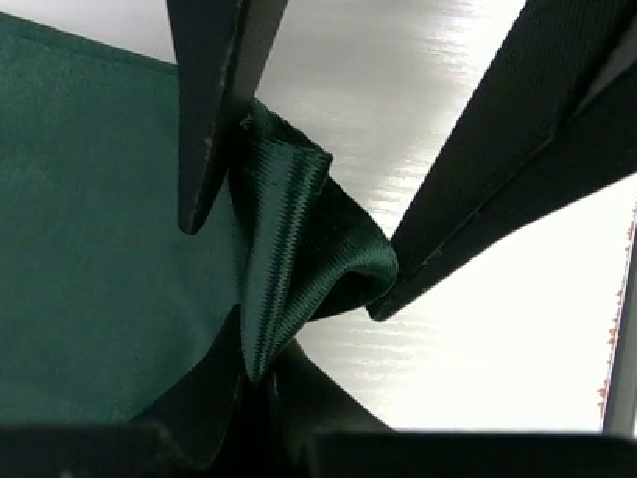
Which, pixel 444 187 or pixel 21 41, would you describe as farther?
pixel 21 41

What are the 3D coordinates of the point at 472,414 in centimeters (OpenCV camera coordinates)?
(4.6, 5.3, 18.7)

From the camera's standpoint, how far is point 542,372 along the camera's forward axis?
188 millimetres

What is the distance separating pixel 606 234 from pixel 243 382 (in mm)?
133

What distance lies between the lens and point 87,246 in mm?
174

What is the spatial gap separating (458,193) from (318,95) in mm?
86

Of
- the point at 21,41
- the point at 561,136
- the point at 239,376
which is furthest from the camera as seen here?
the point at 21,41

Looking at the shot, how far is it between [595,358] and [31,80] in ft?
0.61

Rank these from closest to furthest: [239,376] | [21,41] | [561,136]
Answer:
[561,136], [239,376], [21,41]

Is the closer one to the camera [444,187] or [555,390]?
[444,187]

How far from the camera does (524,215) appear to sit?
93mm

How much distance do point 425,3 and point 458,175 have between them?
91 millimetres

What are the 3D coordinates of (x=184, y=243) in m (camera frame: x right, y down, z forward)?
(-0.039, 0.001, 0.176)

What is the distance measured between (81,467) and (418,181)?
0.16 m

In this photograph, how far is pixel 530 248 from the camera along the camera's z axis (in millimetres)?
186

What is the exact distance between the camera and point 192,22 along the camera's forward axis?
3.25 inches

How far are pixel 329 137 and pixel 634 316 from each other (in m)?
0.10

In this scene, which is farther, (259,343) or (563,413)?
(563,413)

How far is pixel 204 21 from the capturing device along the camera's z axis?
82 millimetres

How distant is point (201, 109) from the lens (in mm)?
95

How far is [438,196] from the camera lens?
11.4 centimetres

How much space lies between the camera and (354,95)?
180 mm

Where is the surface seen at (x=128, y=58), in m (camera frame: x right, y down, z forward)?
(-0.055, -0.053, 0.174)
